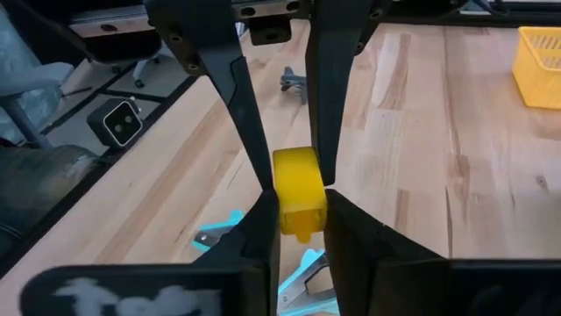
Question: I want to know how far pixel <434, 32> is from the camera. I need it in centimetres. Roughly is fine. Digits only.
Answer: 51

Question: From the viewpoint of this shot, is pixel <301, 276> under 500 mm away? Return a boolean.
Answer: True

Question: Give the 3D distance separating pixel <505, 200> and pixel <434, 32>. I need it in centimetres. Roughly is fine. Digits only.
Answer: 37

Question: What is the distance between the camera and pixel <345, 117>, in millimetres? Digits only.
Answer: 365

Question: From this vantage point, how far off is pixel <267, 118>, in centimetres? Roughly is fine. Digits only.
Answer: 38

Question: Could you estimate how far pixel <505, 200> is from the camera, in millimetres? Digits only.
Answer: 259

